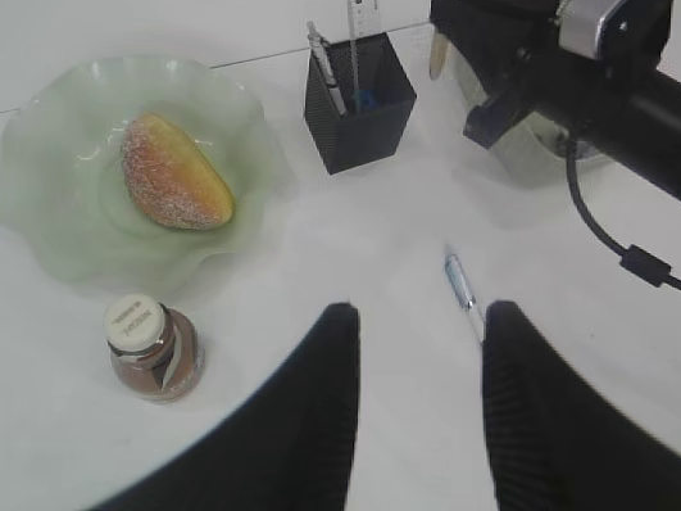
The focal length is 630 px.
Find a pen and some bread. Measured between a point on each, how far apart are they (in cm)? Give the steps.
Pen: at (314, 39), depth ≈ 52.8 cm
Bread: at (172, 182), depth ≈ 51.5 cm
Gap in the image plane ≈ 16.5 cm
Depth gap = 52.8 − 51.5 = 1.3 cm
Straight-line distance = √(gap in the image plane² + depth gap²) = √(16.5² + 1.3²) = 16.6 cm
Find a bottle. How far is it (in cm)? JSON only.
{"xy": [155, 347], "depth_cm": 38.4}
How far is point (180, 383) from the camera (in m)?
0.449
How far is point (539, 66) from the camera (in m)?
0.364
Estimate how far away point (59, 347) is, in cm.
50.6
